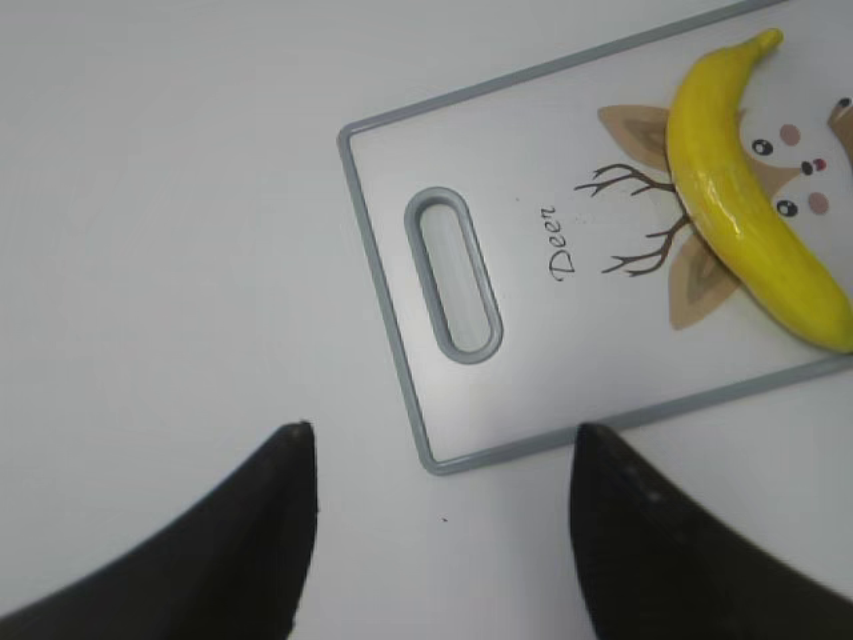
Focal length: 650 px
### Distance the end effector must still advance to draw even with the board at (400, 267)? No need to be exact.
0.28 m

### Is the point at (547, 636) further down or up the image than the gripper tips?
down

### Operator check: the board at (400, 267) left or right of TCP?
left

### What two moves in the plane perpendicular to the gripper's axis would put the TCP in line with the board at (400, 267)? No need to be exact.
left 0.02 m / down 0.05 m

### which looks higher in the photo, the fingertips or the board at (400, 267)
the board at (400, 267)

